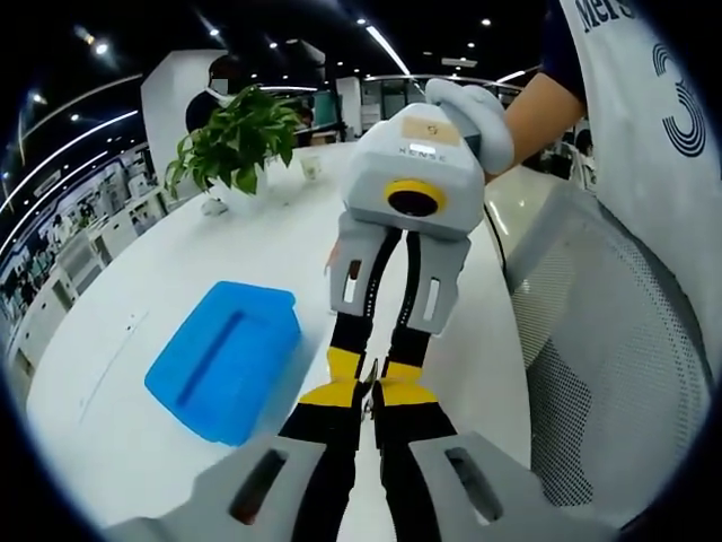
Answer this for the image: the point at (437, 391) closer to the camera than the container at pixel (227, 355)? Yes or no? Yes
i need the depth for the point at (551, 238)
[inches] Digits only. 9.4
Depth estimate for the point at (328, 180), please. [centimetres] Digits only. 73.3
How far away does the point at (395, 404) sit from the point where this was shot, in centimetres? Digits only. 8.2
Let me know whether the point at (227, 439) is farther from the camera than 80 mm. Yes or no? Yes
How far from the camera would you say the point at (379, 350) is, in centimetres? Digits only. 23.4
